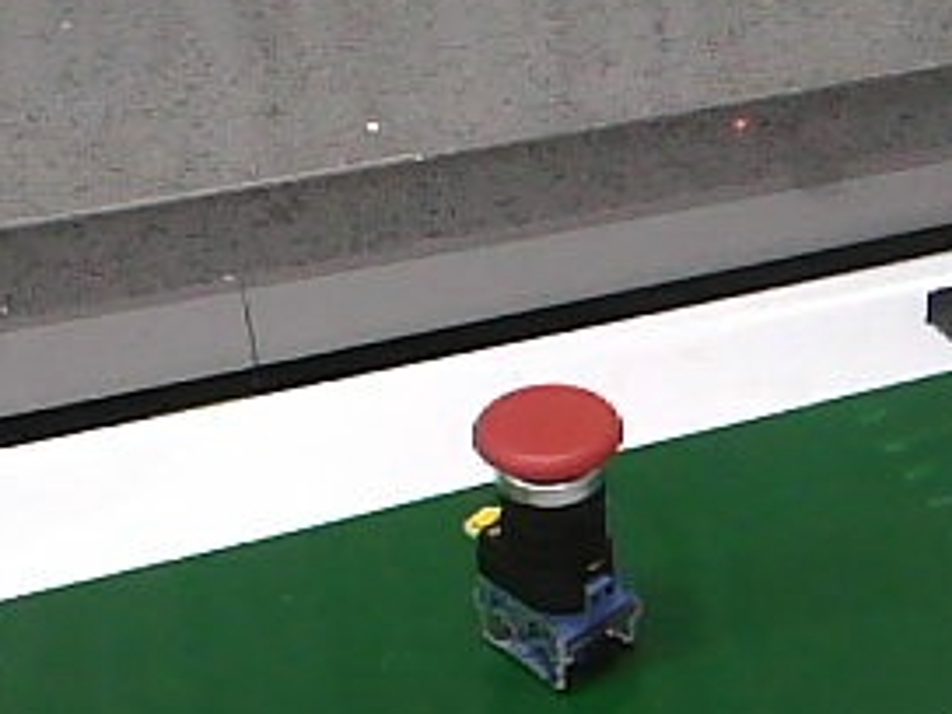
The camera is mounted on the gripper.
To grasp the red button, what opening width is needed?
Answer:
3.7 cm
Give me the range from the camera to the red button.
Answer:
43.2 cm
